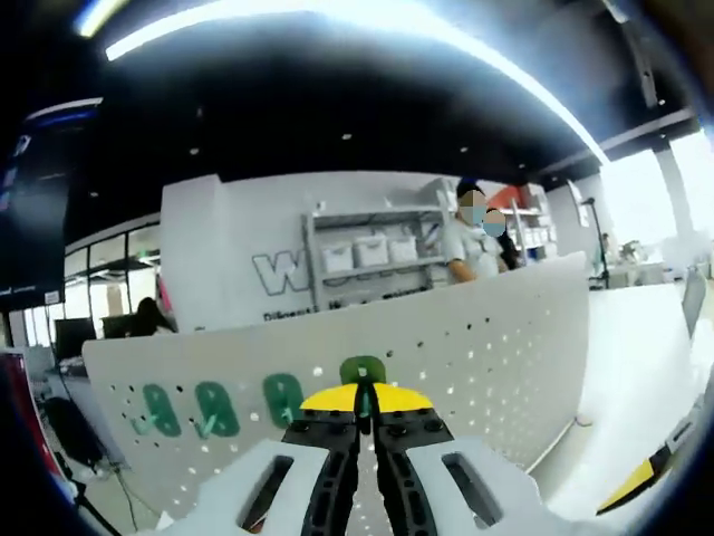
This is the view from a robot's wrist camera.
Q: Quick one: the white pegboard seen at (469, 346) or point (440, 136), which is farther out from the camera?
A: point (440, 136)
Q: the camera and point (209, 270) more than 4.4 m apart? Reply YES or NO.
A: NO
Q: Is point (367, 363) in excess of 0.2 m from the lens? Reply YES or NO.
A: NO
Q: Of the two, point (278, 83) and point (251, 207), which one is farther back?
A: point (251, 207)
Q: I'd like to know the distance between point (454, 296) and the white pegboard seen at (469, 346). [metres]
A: 0.05 m
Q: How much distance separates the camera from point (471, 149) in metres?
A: 2.62 m
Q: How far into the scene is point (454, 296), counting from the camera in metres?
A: 0.18 m
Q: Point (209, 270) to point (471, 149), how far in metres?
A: 3.49 m
